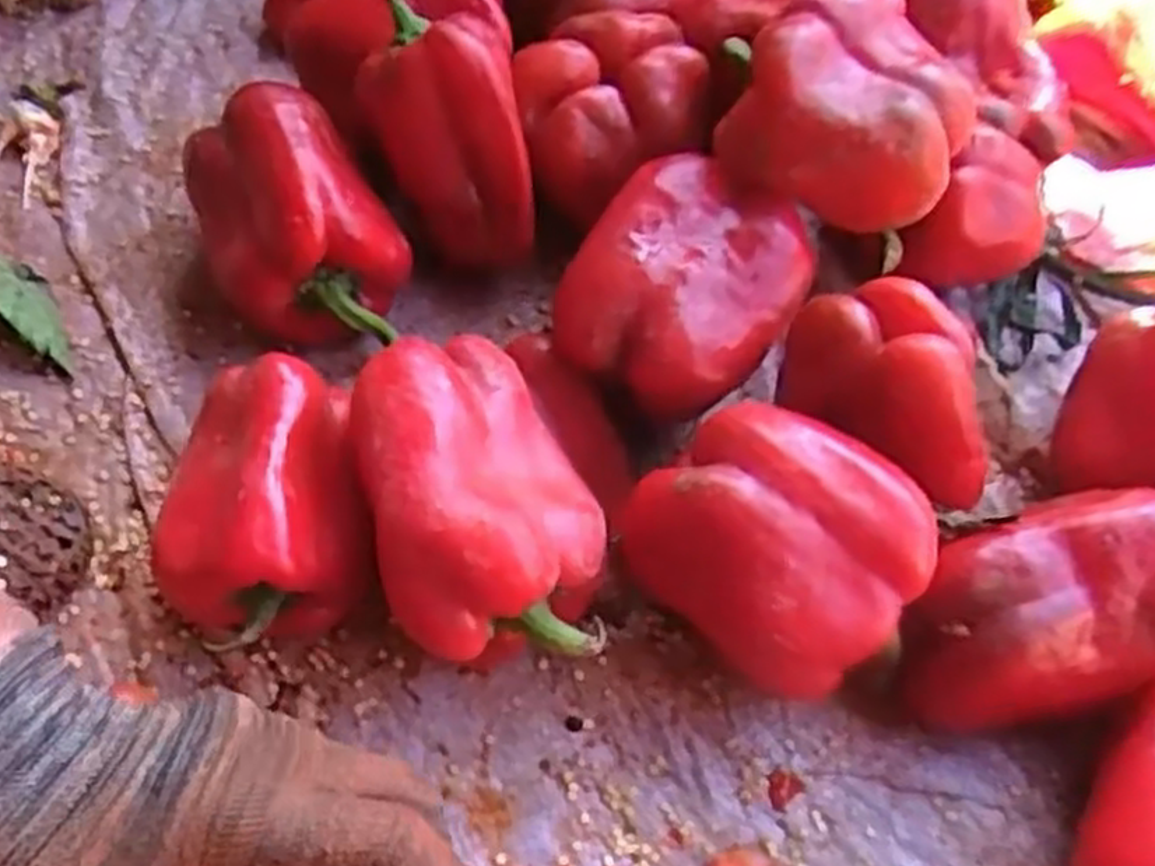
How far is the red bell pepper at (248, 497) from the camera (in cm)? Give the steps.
Edges: (259, 356), (257, 639)
Actual size ≈ 11.7 cm
Apparent size = √((259 - 257)² + (639 - 356)²) = 283 px
Focal length ≈ 1060 px
Depth = focal length · actual size / apparent size = 1060 · 11.7 / 283 = 43.8 cm
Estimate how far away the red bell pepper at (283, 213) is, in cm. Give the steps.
Edges: (228, 98), (385, 343)
Actual size ≈ 13.6 cm
Apparent size = √((385 - 228)² + (343 - 98)²) = 291 px
Depth = focal length · actual size / apparent size = 1060 · 13.6 / 291 = 49.5 cm
